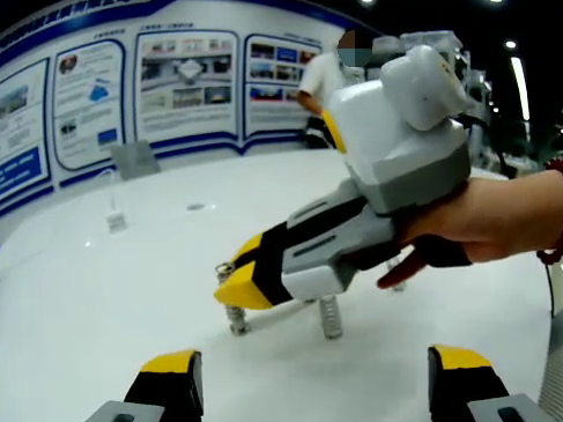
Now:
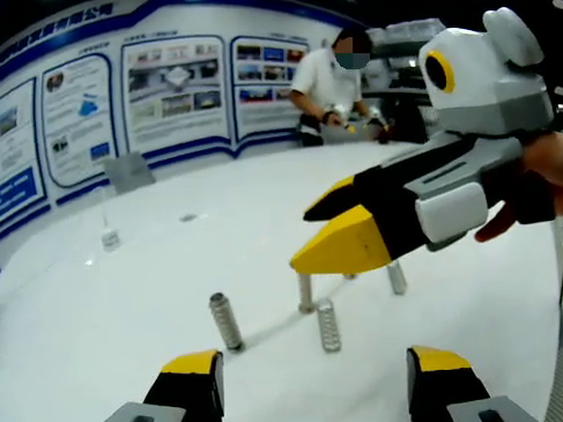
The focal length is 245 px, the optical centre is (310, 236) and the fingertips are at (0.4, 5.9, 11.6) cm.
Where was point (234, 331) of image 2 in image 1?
[239, 312]
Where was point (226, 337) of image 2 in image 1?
[231, 316]
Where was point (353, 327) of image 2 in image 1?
[354, 316]
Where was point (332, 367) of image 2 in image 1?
[332, 352]
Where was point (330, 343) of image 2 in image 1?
[332, 330]
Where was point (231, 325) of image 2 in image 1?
[237, 306]
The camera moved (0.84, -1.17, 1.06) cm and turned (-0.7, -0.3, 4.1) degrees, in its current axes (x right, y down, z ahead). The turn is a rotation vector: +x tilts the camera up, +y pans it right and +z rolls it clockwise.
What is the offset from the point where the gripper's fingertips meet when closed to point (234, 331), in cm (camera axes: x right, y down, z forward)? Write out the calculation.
In image 1: (239, 312)
Lens distortion: too large to triangulate
Depth by eye ≈ 17.6 cm
Right of the camera ≈ -6.0 cm
Down from the camera ≈ 7.4 cm
Offset = (right, down, depth) − fingertips = (-6.0, 7.4, 17.6) − (0.4, 5.9, 11.6) = (-6.4, 1.5, 6.0) cm
Would the fingertips close on that exact spot? no
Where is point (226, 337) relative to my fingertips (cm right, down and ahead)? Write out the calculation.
In image 1: (231, 316)
Lens distortion: too large to triangulate
Depth by eye ≈ 17.4 cm
Right of the camera ≈ -6.6 cm
Down from the camera ≈ 7.9 cm
Offset = (right, down, depth) − fingertips = (-6.6, 7.9, 17.4) − (0.4, 5.9, 11.6) = (-7.0, 2.0, 5.8) cm
Would the fingertips close on that exact spot? no
